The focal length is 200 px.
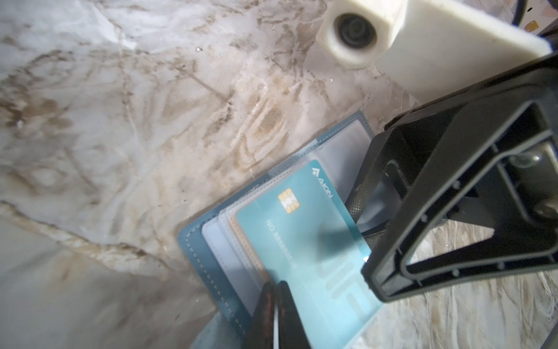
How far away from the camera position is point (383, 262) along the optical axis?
0.078 m

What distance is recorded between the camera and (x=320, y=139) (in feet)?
0.452

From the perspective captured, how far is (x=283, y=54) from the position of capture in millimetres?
150

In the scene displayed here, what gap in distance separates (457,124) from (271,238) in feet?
0.304

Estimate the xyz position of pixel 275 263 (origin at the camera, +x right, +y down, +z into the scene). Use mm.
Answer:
(0, 38, 99)

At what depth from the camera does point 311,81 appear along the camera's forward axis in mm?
154

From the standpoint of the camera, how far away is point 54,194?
0.083 meters

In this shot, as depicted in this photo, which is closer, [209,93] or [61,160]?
[61,160]

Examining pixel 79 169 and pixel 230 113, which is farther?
pixel 230 113

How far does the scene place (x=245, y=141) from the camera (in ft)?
0.398

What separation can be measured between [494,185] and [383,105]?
0.413 feet

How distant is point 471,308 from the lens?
163mm

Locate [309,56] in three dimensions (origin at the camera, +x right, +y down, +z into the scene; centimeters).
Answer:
(2.8, -9.7, 16.0)

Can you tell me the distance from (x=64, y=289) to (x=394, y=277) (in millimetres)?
133

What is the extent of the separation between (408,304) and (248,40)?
0.209 meters

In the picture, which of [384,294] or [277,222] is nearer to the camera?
[384,294]

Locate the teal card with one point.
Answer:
[301,232]

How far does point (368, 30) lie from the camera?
0.301 ft
